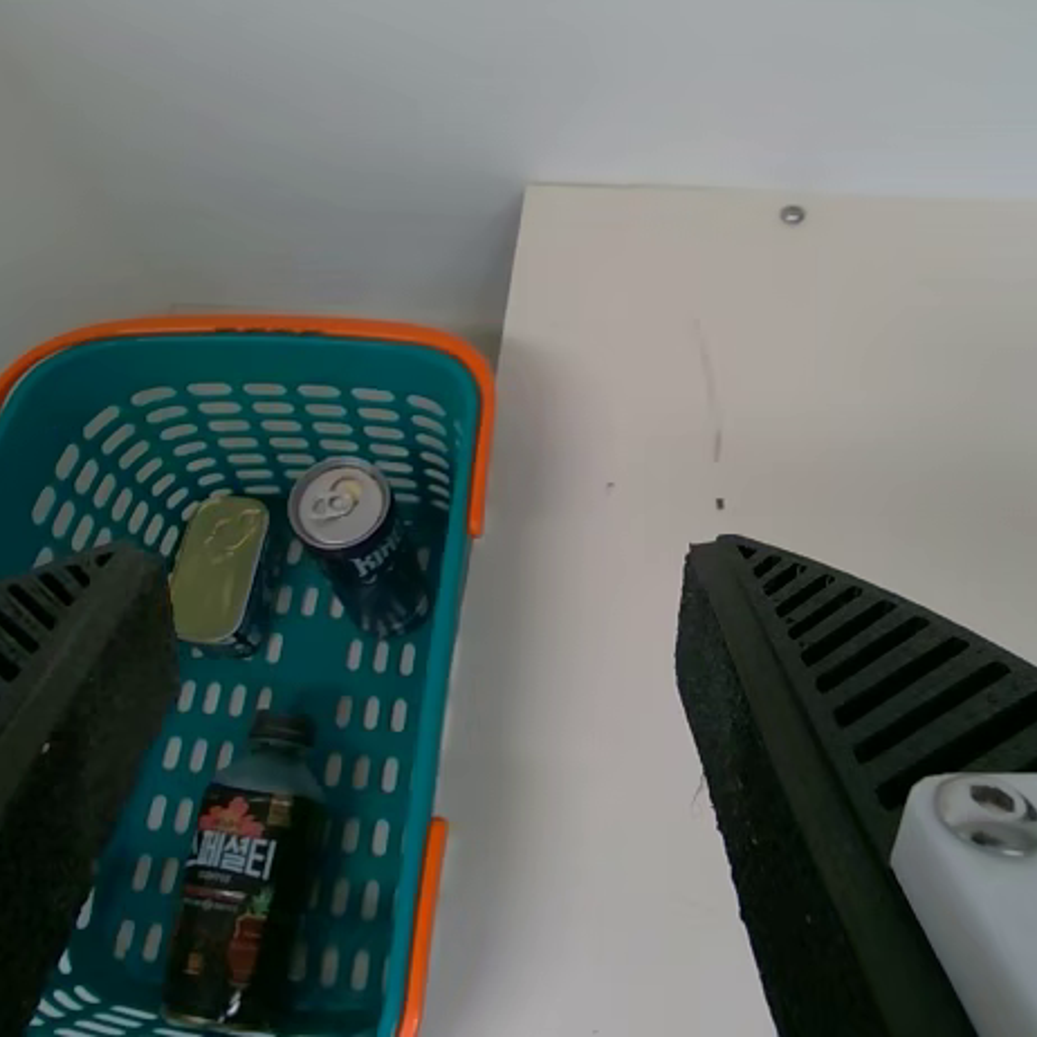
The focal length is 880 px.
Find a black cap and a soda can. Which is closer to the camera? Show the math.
Black cap: pixel (272, 723), depth ≈ 52.0 cm
Soda can: pixel (346, 526), depth ≈ 46.6 cm
Depths: 46.6 < 52.0
Answer: soda can
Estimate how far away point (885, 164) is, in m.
0.53
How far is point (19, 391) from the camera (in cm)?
47.7
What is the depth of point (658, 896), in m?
0.38
